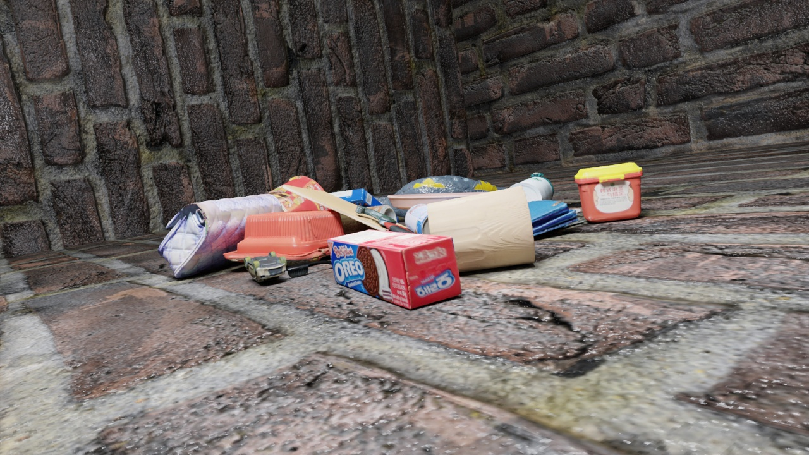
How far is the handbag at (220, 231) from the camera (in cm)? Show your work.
Endpoints: (178, 278), (270, 194)
Real size ~ 20.5 cm
Apparent size = sqrt((270 - 178)**2 + (278 - 194)**2) = 125 px
Focal length ~ 580 px
Depth = focal length * real size / apparent size = 580 * 20.5 / 125 = 95.1 cm
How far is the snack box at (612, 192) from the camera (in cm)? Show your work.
Endpoints: (574, 181), (640, 181)
Real size ~ 9.7 cm
Apparent size = 640 - 574 = 66 px
Depth = focal length * real size / apparent size = 580 * 9.7 / 66 = 85.2 cm
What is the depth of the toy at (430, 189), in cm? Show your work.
Endpoints: (395, 213), (494, 185)
Real size ~ 23.3 cm
Apparent size = sqrt((494 - 395)**2 + (213 - 185)**2) = 103 px
Depth = focal length * real size / apparent size = 580 * 23.3 / 103 = 131.2 cm
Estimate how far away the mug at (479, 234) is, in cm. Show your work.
Endpoints: (423, 231), (531, 217)
Real size ~ 12.0 cm
Apparent size = sqrt((531 - 423)**2 + (231 - 217)**2) = 109 px
Depth = focal length * real size / apparent size = 580 * 12.0 / 109 = 63.9 cm
